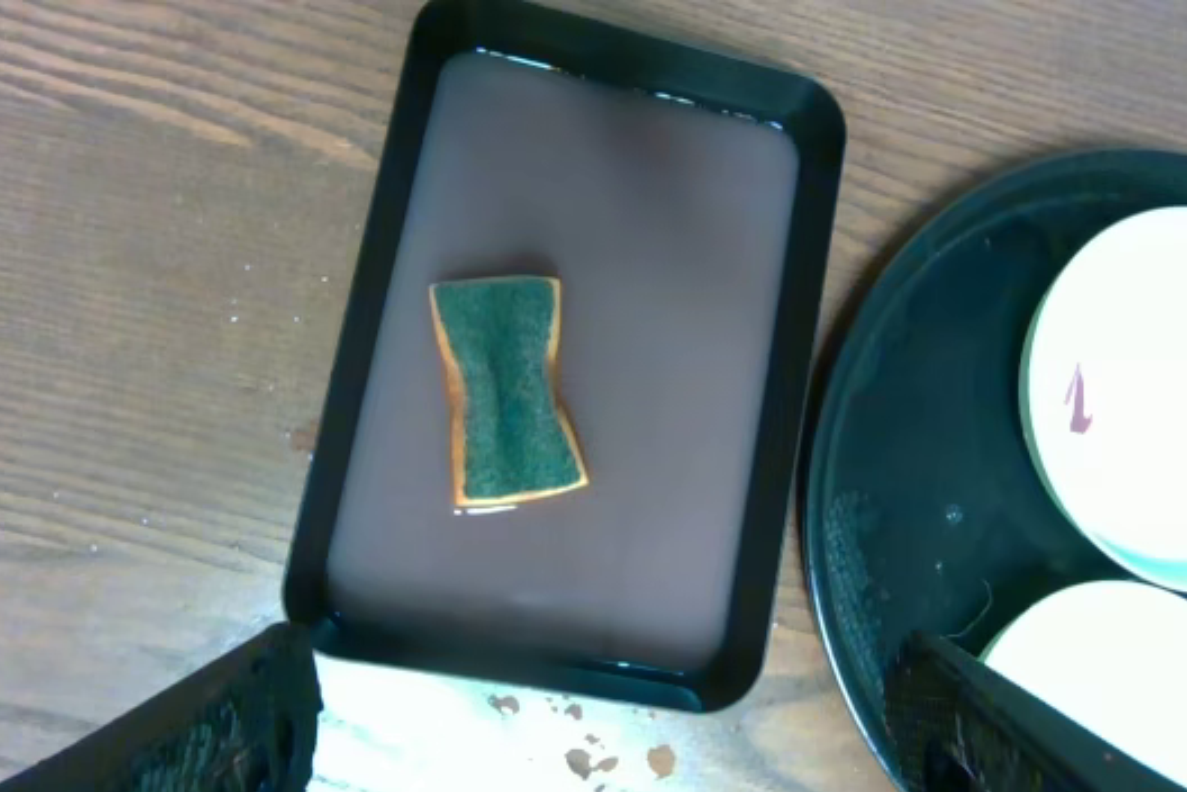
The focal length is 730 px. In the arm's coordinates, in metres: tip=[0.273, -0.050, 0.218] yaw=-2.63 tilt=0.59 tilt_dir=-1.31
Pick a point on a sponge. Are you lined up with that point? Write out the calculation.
Sponge: at (511, 392)
Spot straight below the gripper: (515, 540)
Gap right in the image: about -0.005 m
Gap up in the image: about 0.061 m
Image right, in the arm's axes = (cos(yaw), sin(yaw)) = (cos(-2.63), sin(-2.63)) = (-0.872, -0.490)
Image up, in the arm's axes = (-sin(yaw), cos(yaw)) = (0.490, -0.872)
Move = gap right * image right + gap up * image up = -0.005 * (-0.872, -0.490) + 0.061 * (0.490, -0.872) = (0.034, -0.051) m
Target = tip + move = (0.273, -0.050) + (0.034, -0.051) = (0.307, -0.101) m
Length of the move = sqrt(0.034^2 + (-0.051)^2) = 0.061 m
Lined up (within 0.02 m)? 0.061 >= 0.02, so no
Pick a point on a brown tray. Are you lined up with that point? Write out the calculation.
Brown tray: at (385, 338)
Spot straight below the gripper: (515, 540)
Gap right in the image: about -0.059 m
Gap up in the image: about 0.086 m
Image right, in the arm's axes = (cos(yaw), sin(yaw)) = (cos(-2.63), sin(-2.63)) = (-0.872, -0.490)
Image up, in the arm's axes = (-sin(yaw), cos(yaw)) = (0.490, -0.872)
Move = gap right * image right + gap up * image up = -0.059 * (-0.872, -0.490) + 0.086 * (0.490, -0.872) = (0.094, -0.046) m
Target = tip + move = (0.273, -0.050) + (0.094, -0.046) = (0.367, -0.096) m
Length of the move = sqrt(0.094^2 + (-0.046)^2) = 0.105 m
Lined up (within 0.02 m)? 0.105 >= 0.02, so no
